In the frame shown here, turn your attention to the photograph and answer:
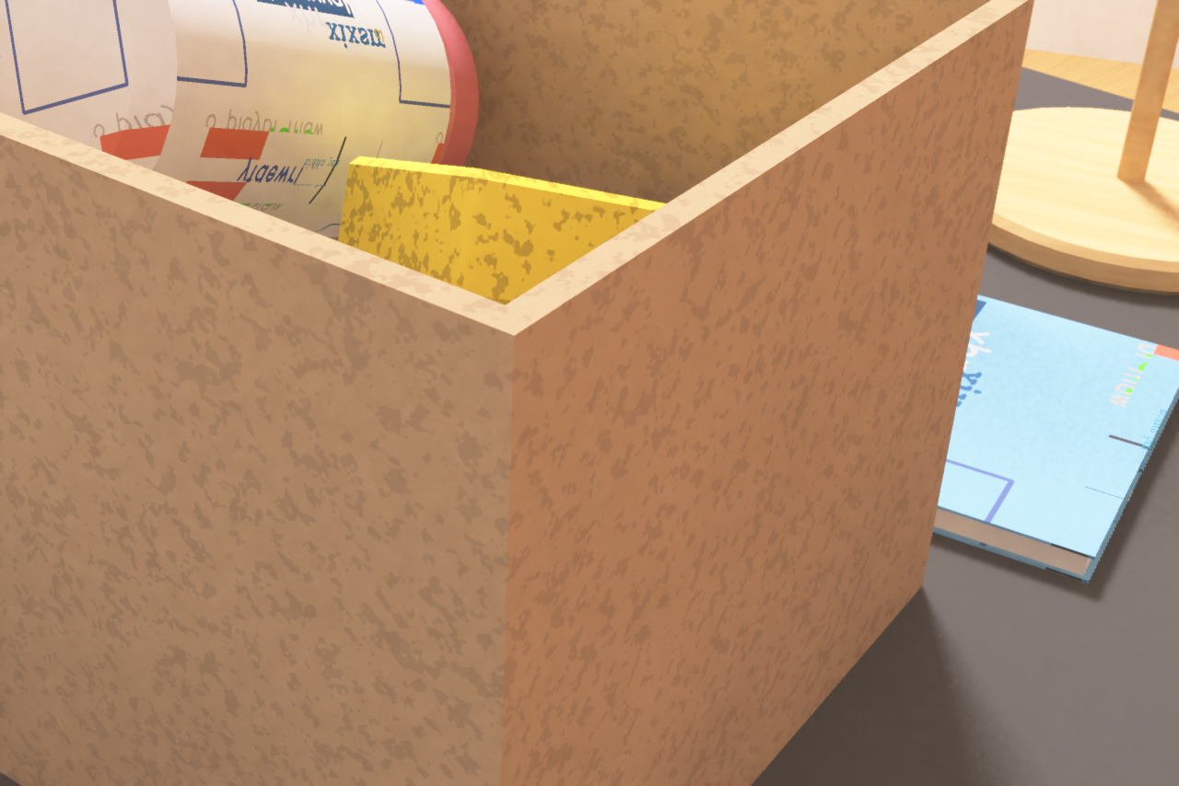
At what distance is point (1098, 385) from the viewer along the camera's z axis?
56.0cm

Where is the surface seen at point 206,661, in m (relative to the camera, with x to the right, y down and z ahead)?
(-0.074, 0.052, 0.330)

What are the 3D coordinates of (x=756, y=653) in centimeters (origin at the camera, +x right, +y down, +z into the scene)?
(3.7, 5.8, 38.2)

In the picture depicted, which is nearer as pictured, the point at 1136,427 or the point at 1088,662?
the point at 1088,662

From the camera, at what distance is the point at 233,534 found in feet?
1.009

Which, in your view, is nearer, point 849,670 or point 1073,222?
point 849,670

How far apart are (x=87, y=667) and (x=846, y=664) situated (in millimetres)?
192

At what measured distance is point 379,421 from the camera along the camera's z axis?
0.892 feet

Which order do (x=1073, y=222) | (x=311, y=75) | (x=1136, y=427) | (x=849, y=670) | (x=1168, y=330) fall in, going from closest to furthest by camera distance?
(x=311, y=75) → (x=849, y=670) → (x=1136, y=427) → (x=1168, y=330) → (x=1073, y=222)

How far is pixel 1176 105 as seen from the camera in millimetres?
3027

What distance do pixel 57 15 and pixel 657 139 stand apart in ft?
0.546

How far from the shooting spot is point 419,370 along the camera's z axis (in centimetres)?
26.2

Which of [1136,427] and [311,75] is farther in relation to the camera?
[1136,427]

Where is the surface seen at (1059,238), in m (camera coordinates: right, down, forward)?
(0.176, -0.058, 0.642)

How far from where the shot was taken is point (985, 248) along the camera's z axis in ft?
1.388

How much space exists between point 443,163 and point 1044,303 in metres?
0.272

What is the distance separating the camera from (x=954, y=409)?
17.64 inches

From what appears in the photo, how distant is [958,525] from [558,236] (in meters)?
0.191

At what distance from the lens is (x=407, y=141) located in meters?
0.424

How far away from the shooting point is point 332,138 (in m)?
0.398

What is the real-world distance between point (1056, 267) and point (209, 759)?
40.8cm

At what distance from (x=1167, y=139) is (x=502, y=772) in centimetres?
53.7

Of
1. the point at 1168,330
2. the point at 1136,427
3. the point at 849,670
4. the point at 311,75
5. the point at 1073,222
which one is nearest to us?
the point at 311,75
